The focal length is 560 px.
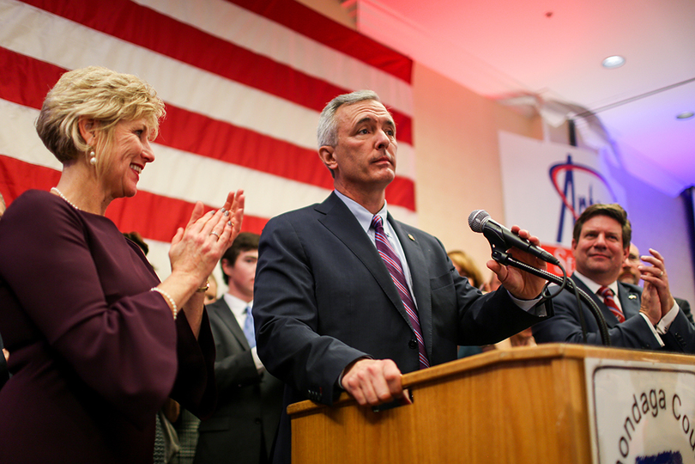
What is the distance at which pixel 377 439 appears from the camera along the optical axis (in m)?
1.11

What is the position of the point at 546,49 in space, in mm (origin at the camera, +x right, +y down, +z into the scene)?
(1782, -1636, 5000)

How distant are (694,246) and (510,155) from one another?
4.79m

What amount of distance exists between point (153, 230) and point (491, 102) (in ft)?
12.8

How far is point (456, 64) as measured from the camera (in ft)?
16.5

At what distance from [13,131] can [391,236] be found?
181 cm

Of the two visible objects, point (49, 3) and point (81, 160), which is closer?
point (81, 160)

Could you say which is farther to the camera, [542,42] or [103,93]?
[542,42]

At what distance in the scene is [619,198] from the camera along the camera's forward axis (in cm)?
607

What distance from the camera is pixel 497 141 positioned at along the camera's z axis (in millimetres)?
5613

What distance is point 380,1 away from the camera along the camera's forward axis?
425 cm

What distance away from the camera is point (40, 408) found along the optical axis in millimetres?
1039

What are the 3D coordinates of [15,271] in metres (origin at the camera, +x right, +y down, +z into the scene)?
(-0.63, 0.07, 1.05)

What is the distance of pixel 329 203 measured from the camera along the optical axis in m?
1.79

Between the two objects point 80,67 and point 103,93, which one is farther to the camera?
point 80,67

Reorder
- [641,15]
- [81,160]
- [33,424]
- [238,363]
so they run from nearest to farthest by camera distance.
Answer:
[33,424] < [81,160] < [238,363] < [641,15]

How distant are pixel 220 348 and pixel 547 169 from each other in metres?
3.97

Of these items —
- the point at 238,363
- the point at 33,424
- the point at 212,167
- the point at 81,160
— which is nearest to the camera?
the point at 33,424

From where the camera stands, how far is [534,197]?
525 centimetres

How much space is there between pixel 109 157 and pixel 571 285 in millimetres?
1153

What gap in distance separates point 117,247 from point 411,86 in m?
3.57

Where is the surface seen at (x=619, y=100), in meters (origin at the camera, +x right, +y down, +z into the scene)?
(2.94, -1.41, 6.02)

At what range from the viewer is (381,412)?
3.68 ft
